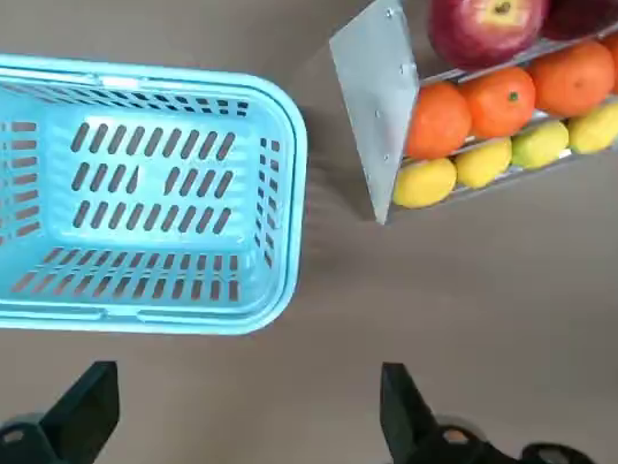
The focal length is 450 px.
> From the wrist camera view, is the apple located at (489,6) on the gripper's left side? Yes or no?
no
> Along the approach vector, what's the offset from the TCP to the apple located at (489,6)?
176 millimeters
